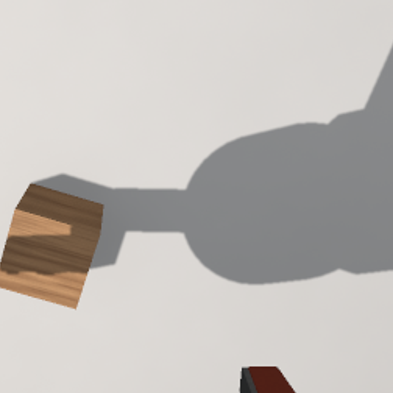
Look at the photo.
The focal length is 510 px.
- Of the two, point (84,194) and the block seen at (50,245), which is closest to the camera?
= block seen at (50,245)
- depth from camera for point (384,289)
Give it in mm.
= 290
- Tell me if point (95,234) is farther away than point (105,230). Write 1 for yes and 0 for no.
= 0
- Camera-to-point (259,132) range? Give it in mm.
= 253
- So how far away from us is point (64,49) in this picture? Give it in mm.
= 227
